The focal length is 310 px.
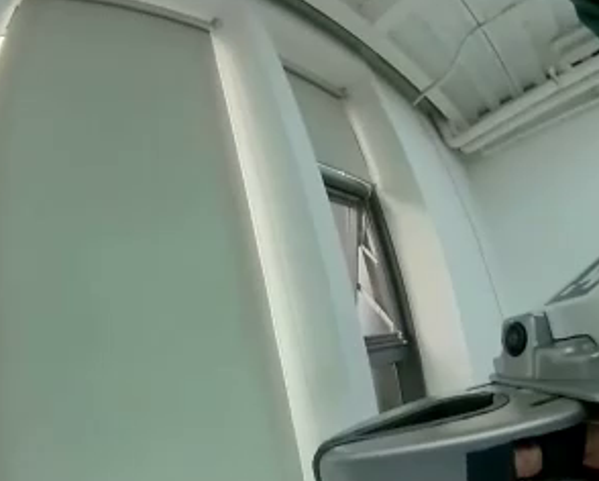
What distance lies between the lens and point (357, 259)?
60.28 inches

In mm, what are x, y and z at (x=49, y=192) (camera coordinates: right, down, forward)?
(-515, -137, 553)

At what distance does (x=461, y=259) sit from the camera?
1451mm

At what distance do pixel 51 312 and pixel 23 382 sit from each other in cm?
13.9

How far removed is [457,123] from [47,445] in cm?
292.6

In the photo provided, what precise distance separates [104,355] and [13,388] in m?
0.18

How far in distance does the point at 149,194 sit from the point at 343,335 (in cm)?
55.9

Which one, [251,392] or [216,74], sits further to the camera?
[216,74]

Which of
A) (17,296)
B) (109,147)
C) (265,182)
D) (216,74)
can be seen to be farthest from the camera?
(216,74)

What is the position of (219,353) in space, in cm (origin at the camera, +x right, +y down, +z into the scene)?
(-17.7, 24.5, 63.0)

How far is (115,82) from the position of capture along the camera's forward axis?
0.81 m

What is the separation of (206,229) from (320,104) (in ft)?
3.60

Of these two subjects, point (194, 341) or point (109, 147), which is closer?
point (194, 341)

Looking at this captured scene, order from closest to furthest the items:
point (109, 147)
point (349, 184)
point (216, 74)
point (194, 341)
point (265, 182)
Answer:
point (194, 341), point (109, 147), point (265, 182), point (216, 74), point (349, 184)

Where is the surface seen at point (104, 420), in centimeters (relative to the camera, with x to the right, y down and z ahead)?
(-35.2, 30.8, 41.8)

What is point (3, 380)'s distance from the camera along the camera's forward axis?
341 millimetres

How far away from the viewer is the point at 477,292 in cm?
146.4

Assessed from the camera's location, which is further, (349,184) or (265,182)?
(349,184)

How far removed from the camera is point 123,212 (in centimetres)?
64.3

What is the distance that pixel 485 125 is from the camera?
7.300 ft

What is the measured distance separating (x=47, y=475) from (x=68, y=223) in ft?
1.64

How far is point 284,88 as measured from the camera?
3.203 ft

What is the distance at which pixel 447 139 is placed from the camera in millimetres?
2379
